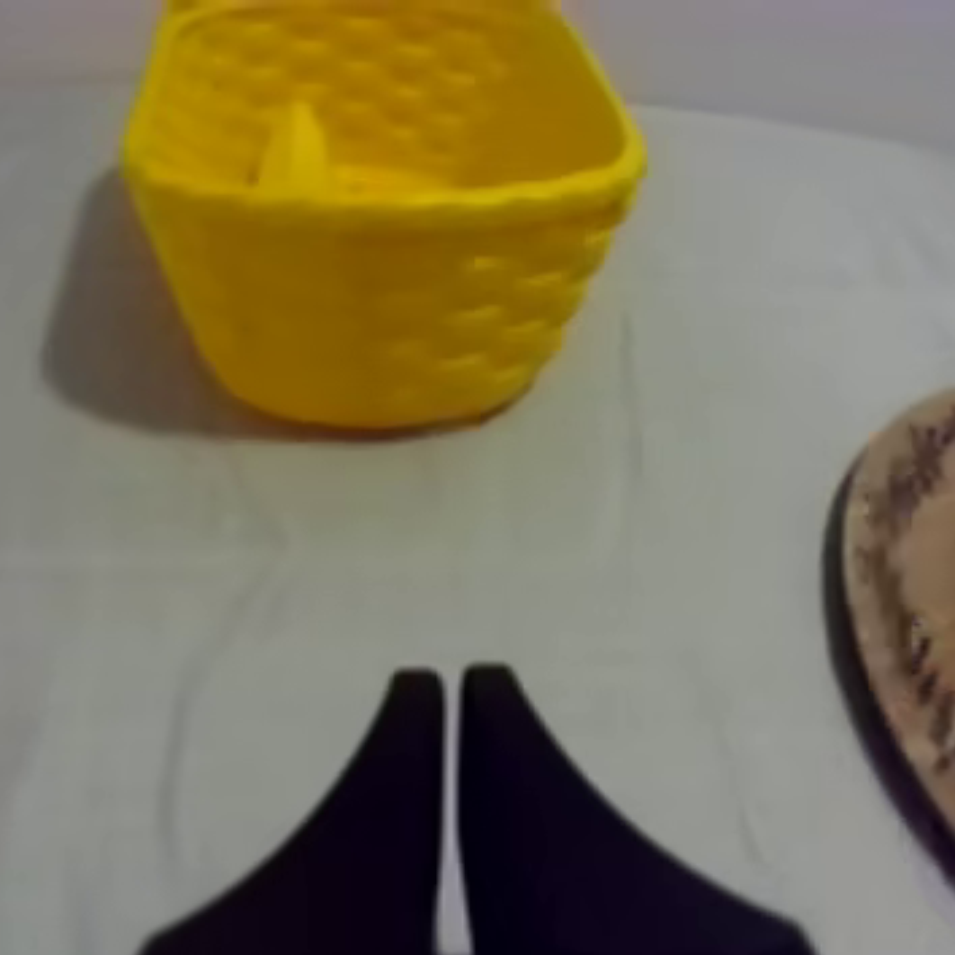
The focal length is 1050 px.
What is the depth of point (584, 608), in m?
0.370
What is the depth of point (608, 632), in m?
0.363
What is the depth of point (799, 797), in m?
0.317
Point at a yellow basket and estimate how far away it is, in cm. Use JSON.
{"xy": [384, 157], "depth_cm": 53.4}
